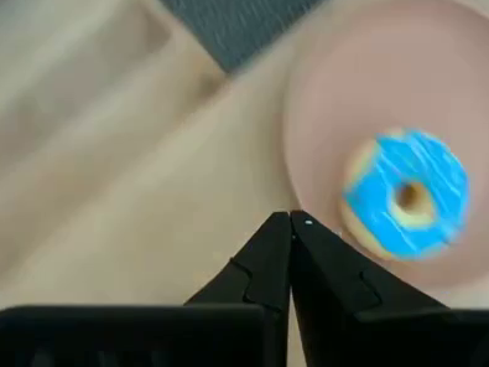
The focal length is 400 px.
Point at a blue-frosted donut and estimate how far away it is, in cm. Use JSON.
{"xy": [410, 164], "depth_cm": 24.6}
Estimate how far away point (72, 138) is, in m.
0.235
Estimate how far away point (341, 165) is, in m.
0.264
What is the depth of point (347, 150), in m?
0.267
